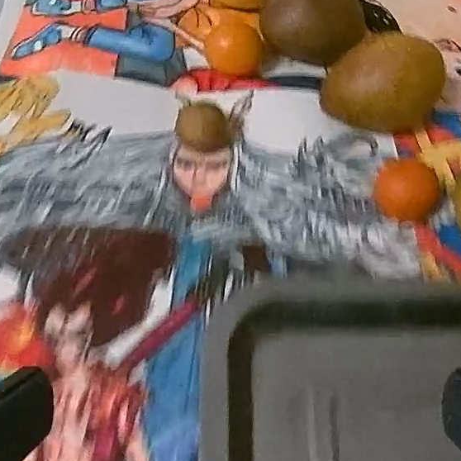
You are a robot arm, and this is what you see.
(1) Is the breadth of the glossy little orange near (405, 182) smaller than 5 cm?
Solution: Yes
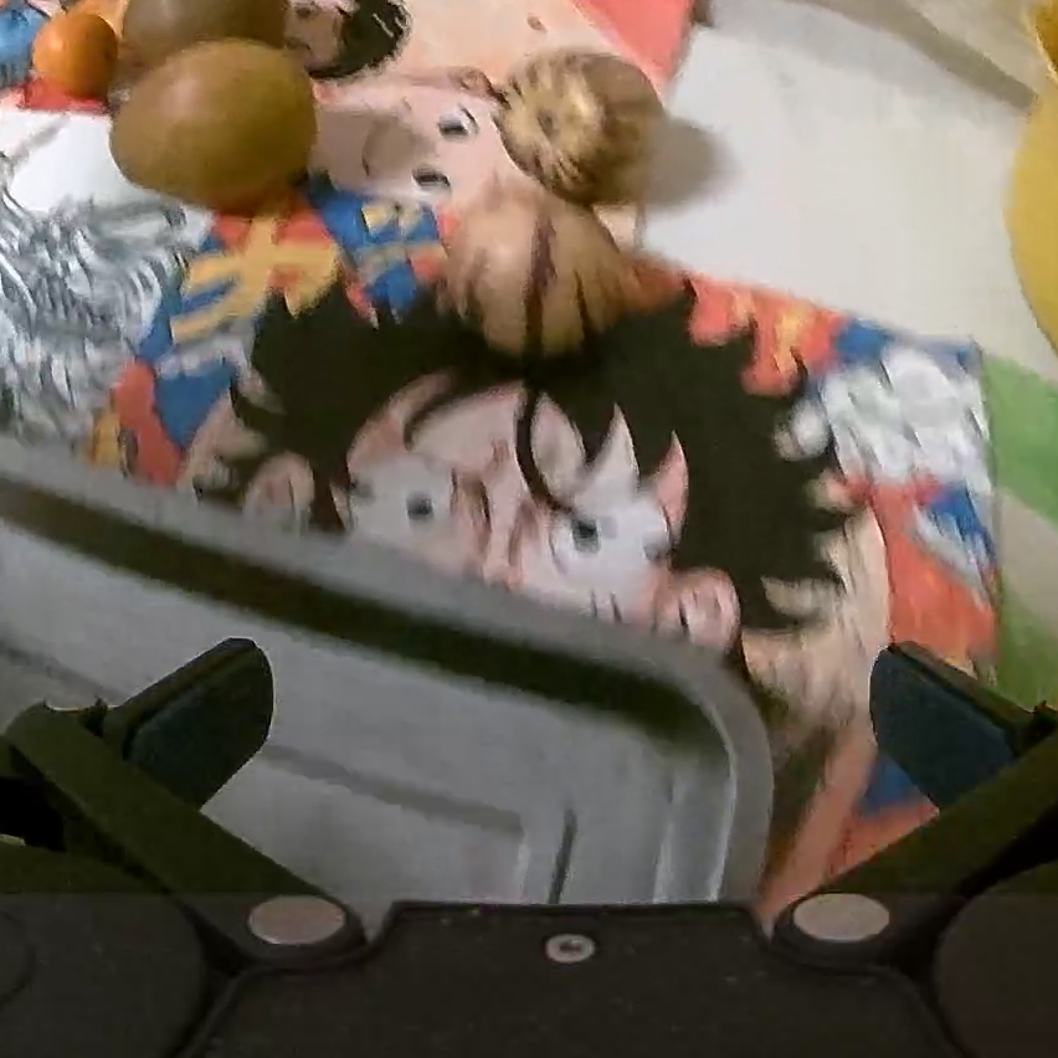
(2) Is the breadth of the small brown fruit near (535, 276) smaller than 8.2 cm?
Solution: Yes
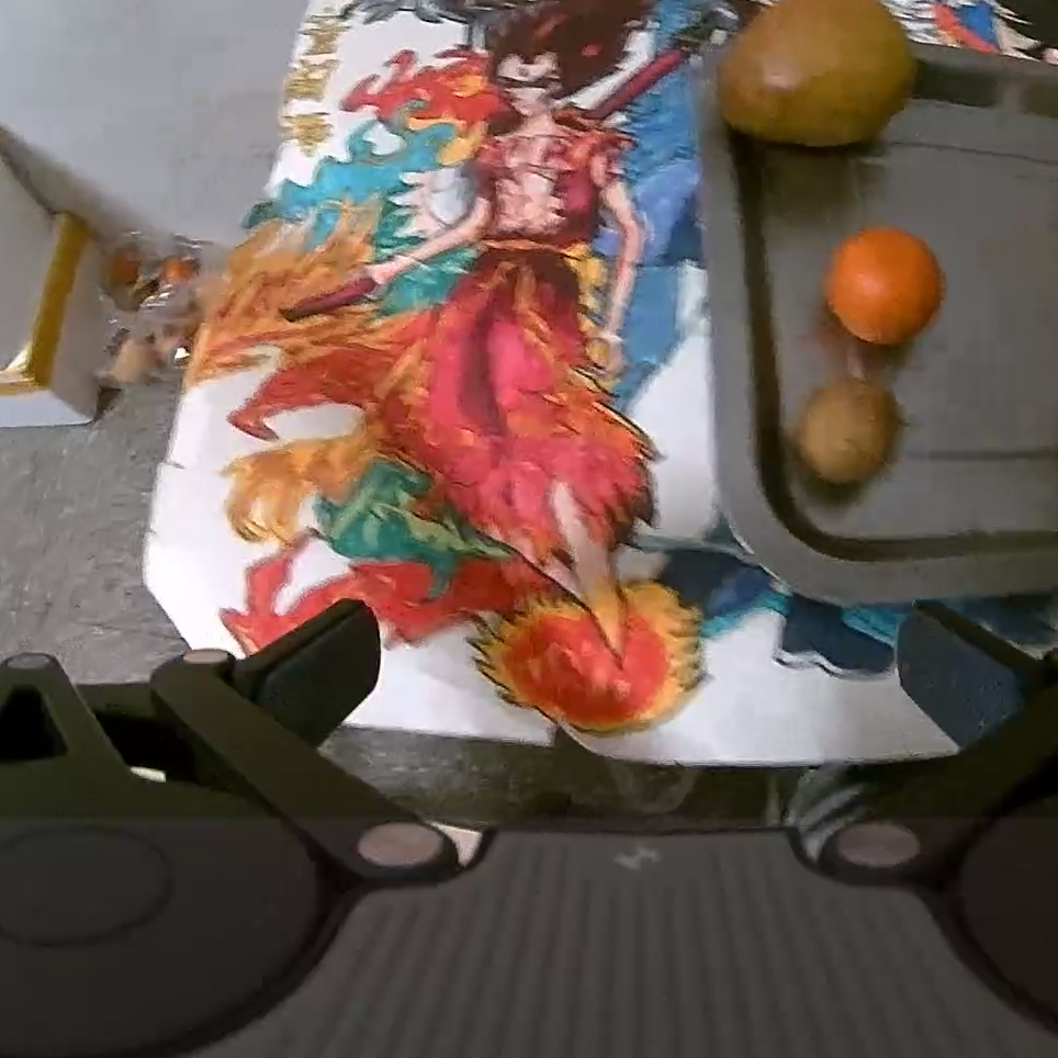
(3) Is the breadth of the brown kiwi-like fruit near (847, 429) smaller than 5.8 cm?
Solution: Yes
